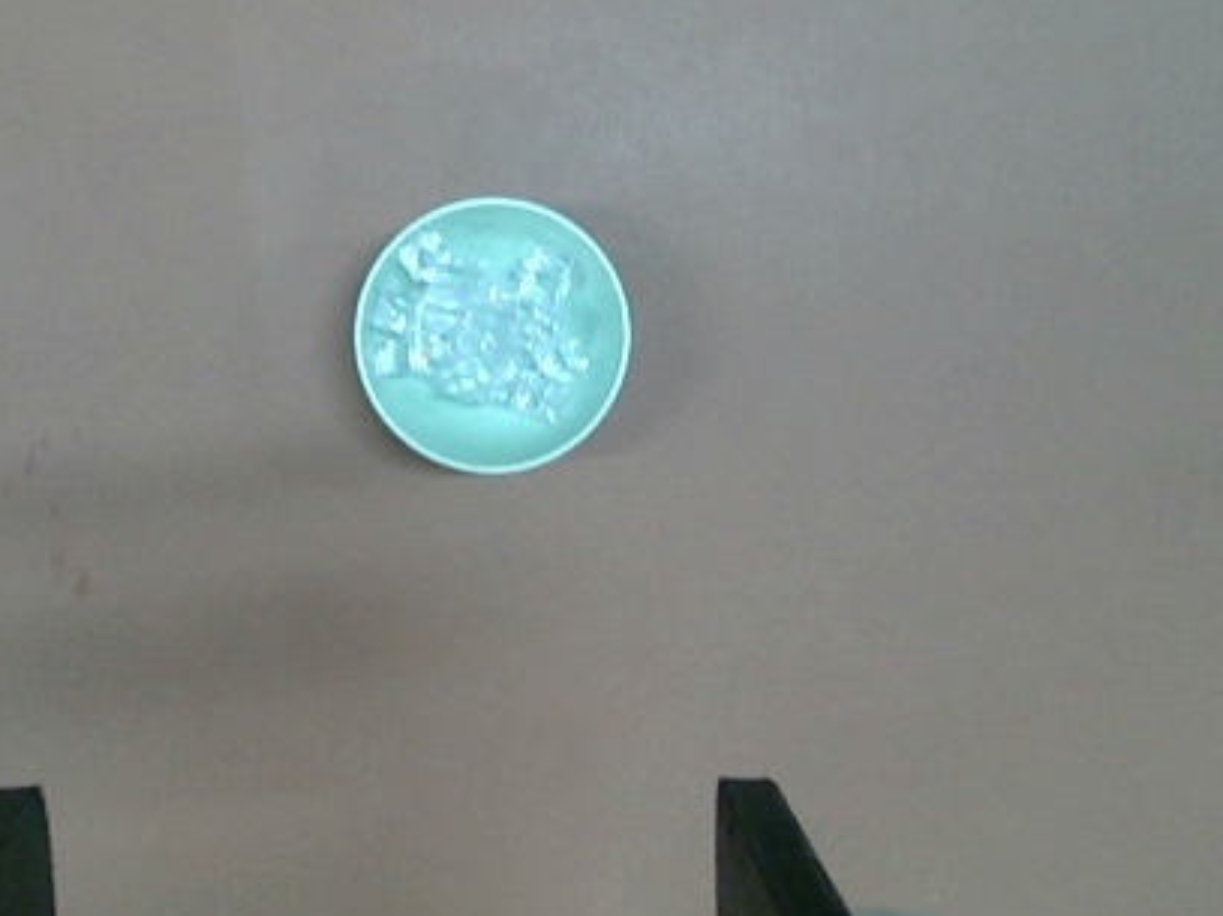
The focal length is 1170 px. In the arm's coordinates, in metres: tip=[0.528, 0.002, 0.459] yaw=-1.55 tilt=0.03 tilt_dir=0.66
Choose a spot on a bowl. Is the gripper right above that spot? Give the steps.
Bowl: pixel (470, 436)
Going straight down, the gripper lands at: (446, 421)
Gap right in the image ≈ 0.012 m
Gap up in the image ≈ -0.007 m
Image right, in the arm's axes = (cos(yaw), sin(yaw)) = (cos(-1.55), sin(-1.55)) = (0.021, -1.000)
Image up, in the arm's axes = (-sin(yaw), cos(yaw)) = (1.000, 0.021)
Move = gap right × image right + gap up × image up = 0.012 × (0.021, -1.000) + (-0.007) × (1.000, 0.021) = (-0.007, -0.012) m
New position = tip + move = (0.528, 0.002) + (-0.007, -0.012) = (0.521, -0.010) m
Length of the move = √((-0.007)² + (-0.012)²) = 0.014 m
Lined up (within 0.02 m)? 0.014 < 0.02, so yes
